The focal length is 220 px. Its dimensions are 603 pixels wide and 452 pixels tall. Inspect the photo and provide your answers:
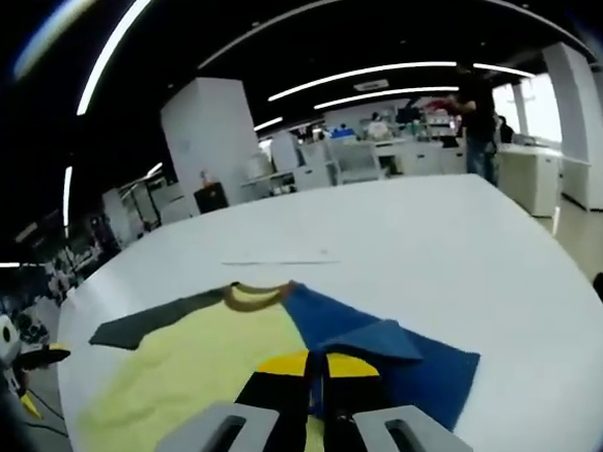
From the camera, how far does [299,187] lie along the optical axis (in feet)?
7.97

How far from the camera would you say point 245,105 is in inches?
127.97

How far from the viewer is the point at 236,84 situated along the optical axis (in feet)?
10.02

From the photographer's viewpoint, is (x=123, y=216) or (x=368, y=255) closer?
(x=368, y=255)

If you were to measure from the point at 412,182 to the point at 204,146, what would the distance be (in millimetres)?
2761

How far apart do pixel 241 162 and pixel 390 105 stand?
15.727 ft

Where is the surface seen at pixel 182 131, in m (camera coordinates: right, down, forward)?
(-1.765, -1.458, 2.724)

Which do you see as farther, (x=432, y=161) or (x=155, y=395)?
(x=432, y=161)

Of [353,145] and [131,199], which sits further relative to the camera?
[131,199]

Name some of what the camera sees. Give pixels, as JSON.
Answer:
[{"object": "blue sleeve", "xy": [382, 346]}]

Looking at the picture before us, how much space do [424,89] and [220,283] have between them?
6.63 meters

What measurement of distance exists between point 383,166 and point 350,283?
2.02 m

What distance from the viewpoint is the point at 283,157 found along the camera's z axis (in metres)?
2.46

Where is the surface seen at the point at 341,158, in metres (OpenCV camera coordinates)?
(0.413, -0.724, 2.223)

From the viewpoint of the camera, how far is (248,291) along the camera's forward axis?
35.0 cm

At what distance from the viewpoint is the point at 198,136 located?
266.5cm

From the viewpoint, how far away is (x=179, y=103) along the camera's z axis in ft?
8.37

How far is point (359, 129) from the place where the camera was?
5964 mm
